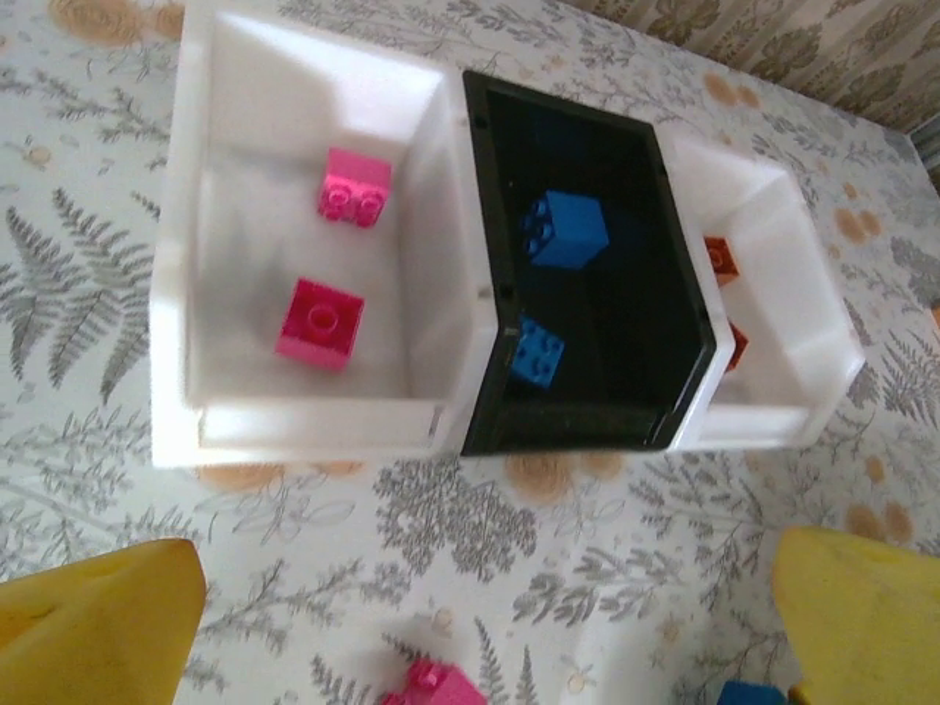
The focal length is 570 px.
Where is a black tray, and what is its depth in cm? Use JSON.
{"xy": [646, 295], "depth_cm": 30.8}
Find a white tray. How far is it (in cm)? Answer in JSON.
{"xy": [824, 340], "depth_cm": 33.7}
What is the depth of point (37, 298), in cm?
23.3
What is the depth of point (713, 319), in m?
0.284
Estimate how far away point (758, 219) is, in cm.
37.8
